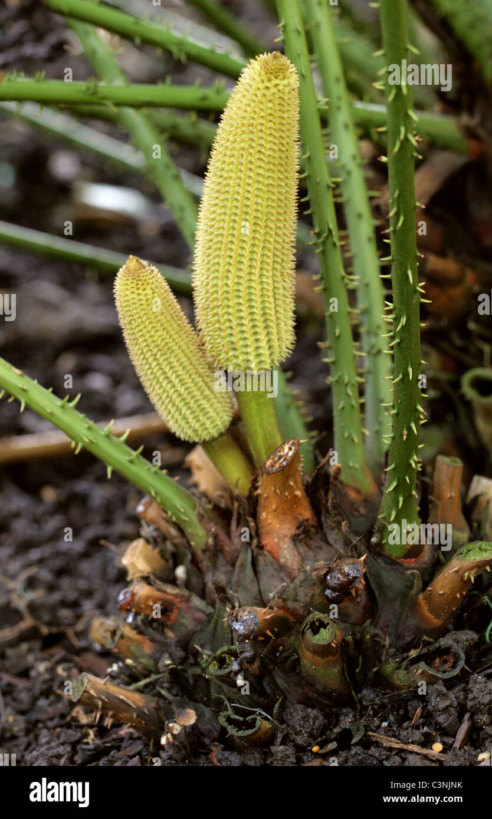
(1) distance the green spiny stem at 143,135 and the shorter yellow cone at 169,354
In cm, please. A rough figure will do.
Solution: 23 cm
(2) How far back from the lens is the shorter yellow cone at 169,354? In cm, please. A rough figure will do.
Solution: The camera is 73 cm from the shorter yellow cone at 169,354.
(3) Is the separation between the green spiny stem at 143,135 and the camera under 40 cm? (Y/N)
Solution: N
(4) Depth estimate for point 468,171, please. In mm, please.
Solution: 1036 mm from the camera.
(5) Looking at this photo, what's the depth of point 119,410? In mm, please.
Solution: That's 1213 mm.
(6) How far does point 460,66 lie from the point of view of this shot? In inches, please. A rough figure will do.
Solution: It's about 40 in away.
